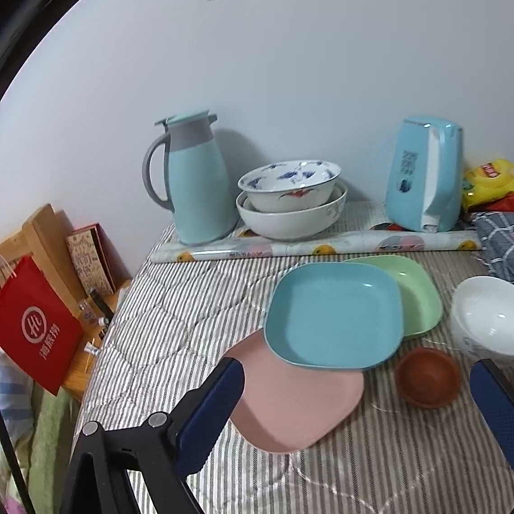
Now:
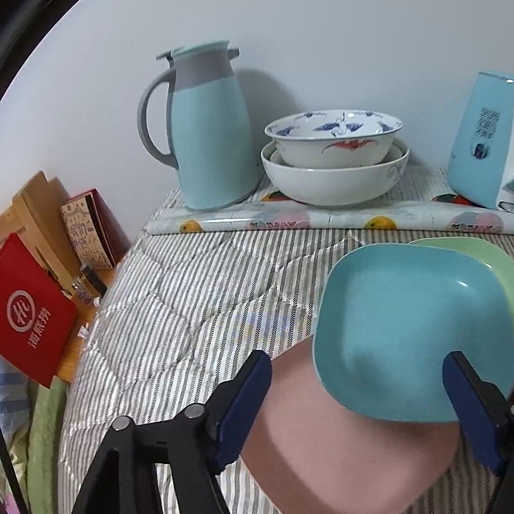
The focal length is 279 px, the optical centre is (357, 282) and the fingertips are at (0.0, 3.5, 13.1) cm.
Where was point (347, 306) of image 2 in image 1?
[290, 307]
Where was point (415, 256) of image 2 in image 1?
[337, 271]
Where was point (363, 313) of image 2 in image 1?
[301, 310]
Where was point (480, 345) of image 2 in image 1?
[379, 327]
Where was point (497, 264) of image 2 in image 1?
[411, 273]
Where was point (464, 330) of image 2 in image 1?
[370, 318]
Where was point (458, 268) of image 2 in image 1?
[365, 276]
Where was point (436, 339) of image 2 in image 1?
[351, 325]
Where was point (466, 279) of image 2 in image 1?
[371, 282]
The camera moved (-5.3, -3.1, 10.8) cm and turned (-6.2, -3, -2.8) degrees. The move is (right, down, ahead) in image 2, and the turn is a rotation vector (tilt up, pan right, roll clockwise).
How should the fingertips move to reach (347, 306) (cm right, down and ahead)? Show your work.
In image 1: (290, 307)
Lens distortion: small
With the camera's turn undone = (290, 307) rotated by (6.2, 3, 2.8) degrees = (305, 274)
Parallax in x = 305 − 347 = -42 px
Pixels from centre = 305 − 357 = -52 px
Depth = (focal length × move right − pixels from centre × move ahead) / parallax = (279 × (-5.3) − (-52) × 10.8) / (-42) = (-1478.7 − (-561.6)) / (-42) = -917.1 / (-42) = 21.8 cm
Right of the camera = (x − centre x) × depth / focal length = (347 − 357) × 21.8 / 279 = -0.8 cm
Down from the camera = (y − centre y) × depth / focal length = (306 − 282) × 21.8 / 279 = 1.9 cm
Offset = (right, down, depth) − fingertips = (-0.8, 1.9, 21.8) − (0.0, 3.5, 13.1) = (-0.8, -1.6, 8.7) cm
Between the fingers? no
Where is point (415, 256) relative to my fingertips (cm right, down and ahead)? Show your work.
In image 1: (337, 271)
Lens distortion: small
With the camera's turn undone = (337, 271) rotated by (6.2, 3, 2.8) degrees = (353, 240)
Parallax in x = 353 − 415 = -62 px
Pixels from centre = 353 − 357 = -4 px
Depth = (focal length × move right − pixels from centre × move ahead) / parallax = (279 × (-5.3) − (-4) × 10.8) / (-62) = (-1478.7 − (-43.2)) / (-62) = -1435.5 / (-62) = 23.2 cm
Right of the camera = (x − centre x) × depth / focal length = (415 − 357) × 23.2 / 279 = 4.8 cm
Down from the camera = (y − centre y) × depth / focal length = (256 − 282) × 23.2 / 279 = -2.2 cm
Offset = (right, down, depth) − fingertips = (4.8, -2.2, 23.2) − (0.0, 3.5, 13.1) = (4.8, -5.7, 10.1) cm
Between the fingers? no
